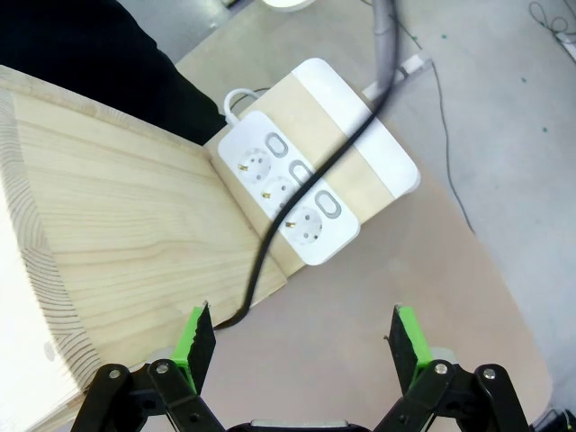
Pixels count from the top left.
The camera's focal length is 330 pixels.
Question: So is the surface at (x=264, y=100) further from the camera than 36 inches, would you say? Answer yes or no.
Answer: no

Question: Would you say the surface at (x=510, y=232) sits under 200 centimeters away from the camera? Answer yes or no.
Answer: yes

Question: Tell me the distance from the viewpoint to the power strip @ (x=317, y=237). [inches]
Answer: about 12.7 inches

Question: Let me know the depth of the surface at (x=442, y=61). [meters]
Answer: about 1.220 meters

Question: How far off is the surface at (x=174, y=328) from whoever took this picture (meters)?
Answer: about 0.164 meters

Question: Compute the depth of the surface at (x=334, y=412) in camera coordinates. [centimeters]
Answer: about 40.1 centimeters

